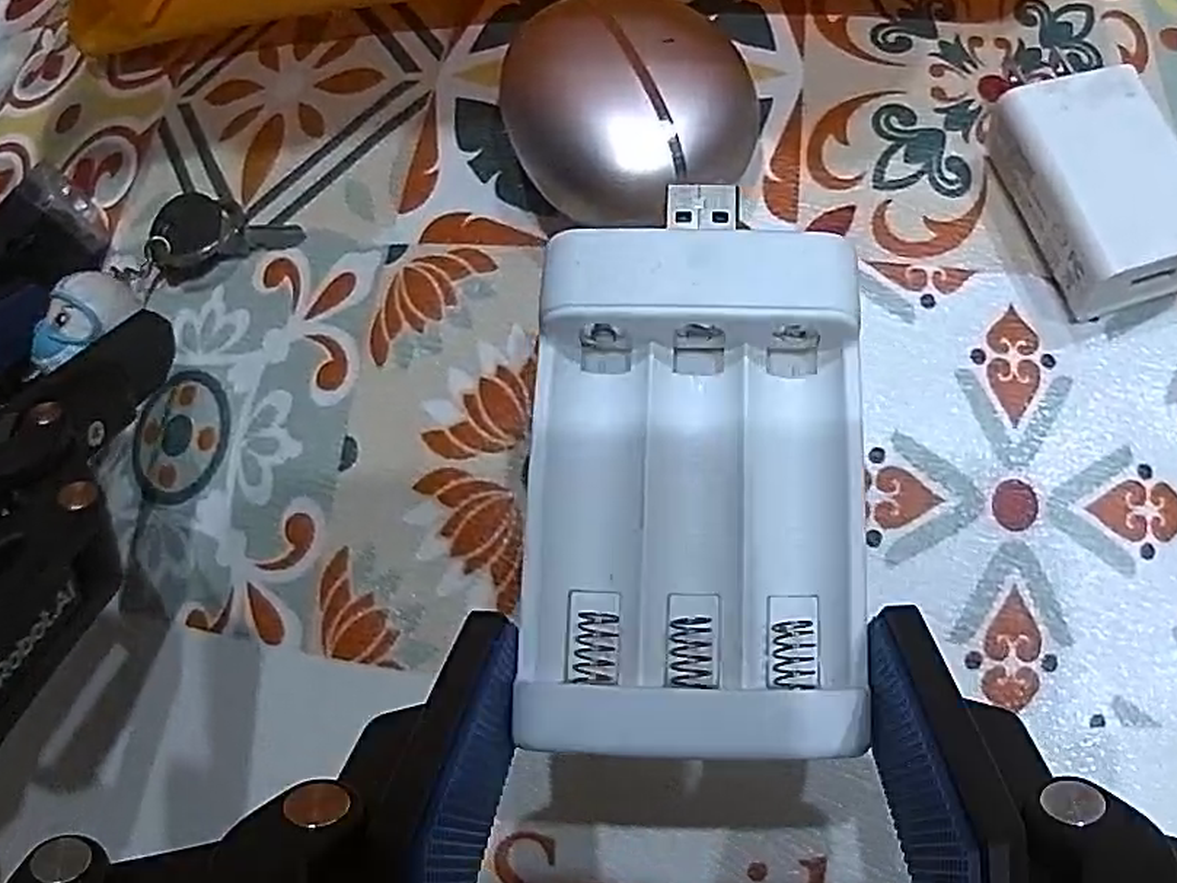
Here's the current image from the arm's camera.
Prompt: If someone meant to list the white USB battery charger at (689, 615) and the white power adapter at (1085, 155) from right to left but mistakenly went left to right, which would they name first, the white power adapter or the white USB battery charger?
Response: the white USB battery charger

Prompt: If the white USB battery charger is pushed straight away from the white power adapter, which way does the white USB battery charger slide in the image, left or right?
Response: left

